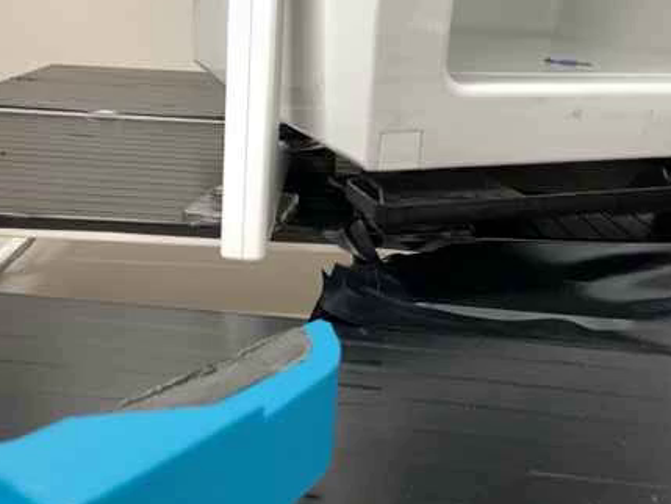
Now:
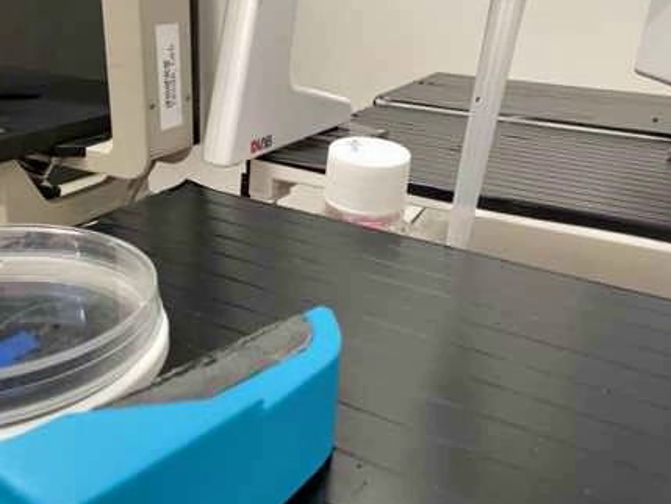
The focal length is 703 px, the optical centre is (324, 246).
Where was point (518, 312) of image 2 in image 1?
out of view
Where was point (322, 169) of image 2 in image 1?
out of view
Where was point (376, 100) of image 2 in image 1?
out of view
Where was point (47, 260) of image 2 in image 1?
out of view
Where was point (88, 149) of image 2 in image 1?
out of view
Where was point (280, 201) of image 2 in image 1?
out of view
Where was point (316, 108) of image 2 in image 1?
out of view
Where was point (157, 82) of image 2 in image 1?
out of view
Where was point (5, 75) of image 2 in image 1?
out of view
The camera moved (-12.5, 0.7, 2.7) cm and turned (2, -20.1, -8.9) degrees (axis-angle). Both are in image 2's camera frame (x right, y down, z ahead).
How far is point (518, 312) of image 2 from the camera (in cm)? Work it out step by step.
Match in image 1: out of view, so can't triangulate
Depth ≈ 25.3 cm
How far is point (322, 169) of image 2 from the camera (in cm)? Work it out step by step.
Match in image 1: out of view, so can't triangulate
Depth ≈ 41.9 cm
